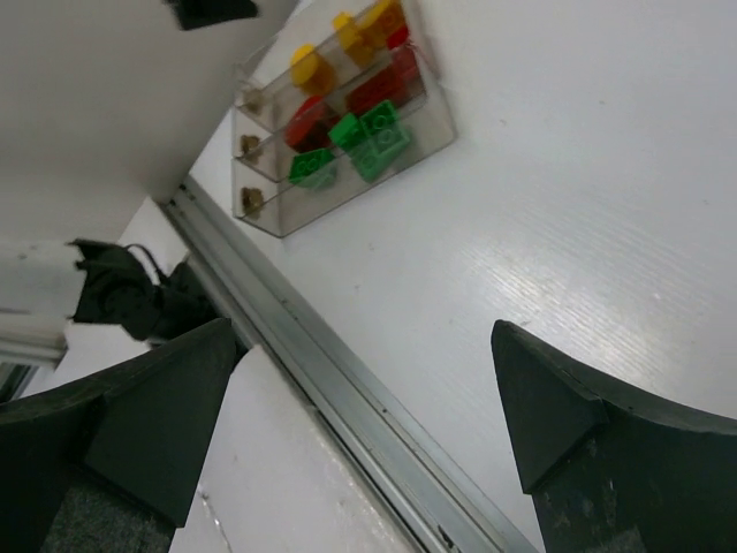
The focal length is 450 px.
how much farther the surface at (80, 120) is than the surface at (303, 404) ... 19.9 centimeters
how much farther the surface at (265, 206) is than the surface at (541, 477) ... 34.7 centimeters
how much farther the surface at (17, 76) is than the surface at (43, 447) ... 48.5 centimeters
